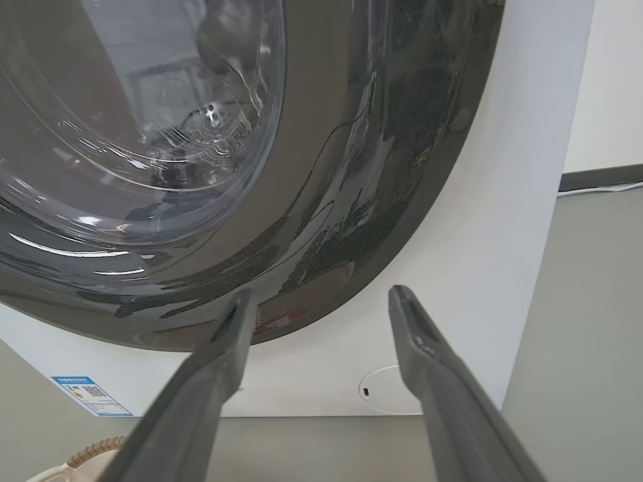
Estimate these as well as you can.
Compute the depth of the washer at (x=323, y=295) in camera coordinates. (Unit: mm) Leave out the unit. 253
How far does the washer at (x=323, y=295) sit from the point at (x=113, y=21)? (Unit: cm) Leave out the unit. 24.7
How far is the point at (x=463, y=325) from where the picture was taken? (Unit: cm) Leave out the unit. 30.0
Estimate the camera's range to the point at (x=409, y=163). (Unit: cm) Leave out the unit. 18.2
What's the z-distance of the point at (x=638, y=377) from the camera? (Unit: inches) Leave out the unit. 17.1
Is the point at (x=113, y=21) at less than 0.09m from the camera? Nope
